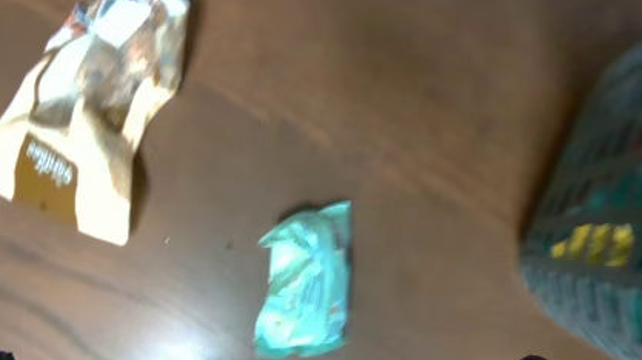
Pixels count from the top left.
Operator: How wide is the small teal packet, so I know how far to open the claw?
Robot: Around 0.061 m
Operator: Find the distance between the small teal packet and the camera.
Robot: Around 0.379 m
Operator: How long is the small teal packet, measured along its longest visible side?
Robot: Around 0.112 m
